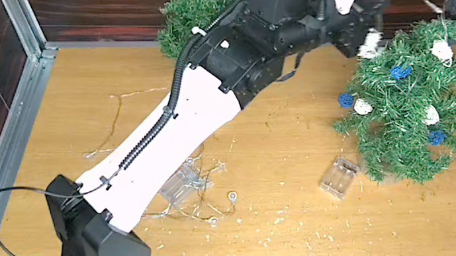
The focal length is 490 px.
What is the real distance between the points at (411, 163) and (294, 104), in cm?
33.6
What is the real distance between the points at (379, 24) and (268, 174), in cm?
43.4
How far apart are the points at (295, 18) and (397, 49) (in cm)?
26.9
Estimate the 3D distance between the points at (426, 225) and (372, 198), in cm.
11.0
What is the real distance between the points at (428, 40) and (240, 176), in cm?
45.8
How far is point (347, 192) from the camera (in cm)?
96.2
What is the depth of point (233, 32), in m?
0.554
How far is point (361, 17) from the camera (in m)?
0.576
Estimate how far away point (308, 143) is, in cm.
105.1
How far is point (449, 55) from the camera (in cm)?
71.2
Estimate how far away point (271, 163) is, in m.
1.010
